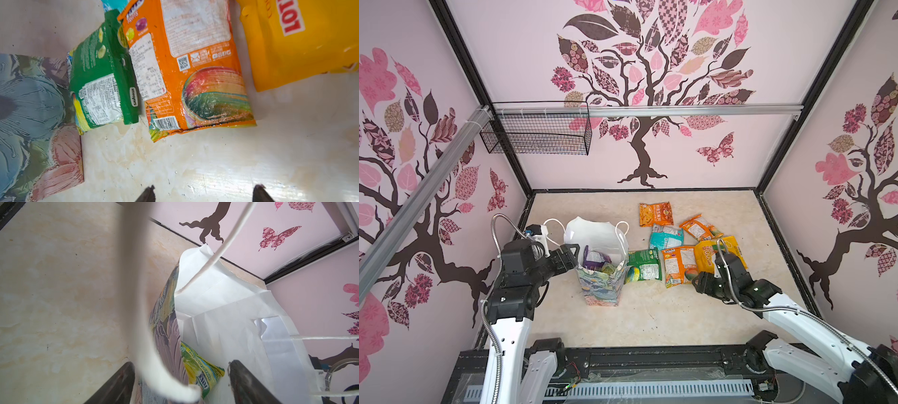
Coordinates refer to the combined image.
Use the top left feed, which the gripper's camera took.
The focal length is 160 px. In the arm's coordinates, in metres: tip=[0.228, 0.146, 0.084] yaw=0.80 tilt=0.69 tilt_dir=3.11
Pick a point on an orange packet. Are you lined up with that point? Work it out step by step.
Orange packet: pixel (191, 55)
Going straight down, the gripper lands at: (237, 159)
Error right in the image ≈ -0.030 m
Error up in the image ≈ 0.093 m
Image right, in the arm's axes = (cos(yaw), sin(yaw)) = (cos(0.80), sin(0.80)) = (0.697, 0.717)
Image up, in the arm's axes = (-sin(yaw), cos(yaw)) = (-0.717, 0.697)
Move = error right × image right + error up × image up = -0.030 × (0.697, 0.717) + 0.093 × (-0.717, 0.697) = (-0.088, 0.043) m
New position = tip + move = (0.228, 0.146) + (-0.088, 0.043) = (0.140, 0.189) m
Length of the move = √((-0.088)² + 0.043²) = 0.098 m
Lined up (within 0.02 m)? 0.098 ≥ 0.02, so no
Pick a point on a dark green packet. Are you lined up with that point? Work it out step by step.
Dark green packet: pixel (99, 79)
Going straight down, the gripper lands at: (237, 159)
Error right in the image ≈ -0.169 m
Error up in the image ≈ 0.082 m
Image right, in the arm's axes = (cos(yaw), sin(yaw)) = (cos(0.80), sin(0.80)) = (0.697, 0.717)
Image up, in the arm's axes = (-sin(yaw), cos(yaw)) = (-0.717, 0.697)
Move = error right × image right + error up × image up = -0.169 × (0.697, 0.717) + 0.082 × (-0.717, 0.697) = (-0.177, -0.064) m
New position = tip + move = (0.228, 0.146) + (-0.177, -0.064) = (0.051, 0.082) m
Length of the move = √((-0.177)² + (-0.064)²) = 0.188 m
Lined up (within 0.02 m)? 0.188 ≥ 0.02, so no
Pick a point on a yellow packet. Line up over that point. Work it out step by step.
Yellow packet: pixel (314, 30)
Going straight down, the gripper lands at: (237, 159)
Error right in the image ≈ 0.059 m
Error up in the image ≈ 0.086 m
Image right, in the arm's axes = (cos(yaw), sin(yaw)) = (cos(0.80), sin(0.80)) = (0.697, 0.717)
Image up, in the arm's axes = (-sin(yaw), cos(yaw)) = (-0.717, 0.697)
Move = error right × image right + error up × image up = 0.059 × (0.697, 0.717) + 0.086 × (-0.717, 0.697) = (-0.021, 0.102) m
New position = tip + move = (0.228, 0.146) + (-0.021, 0.102) = (0.207, 0.248) m
Length of the move = √((-0.021)² + 0.102²) = 0.104 m
Lined up to begin with (within 0.02 m)? 0.104 ≥ 0.02, so no
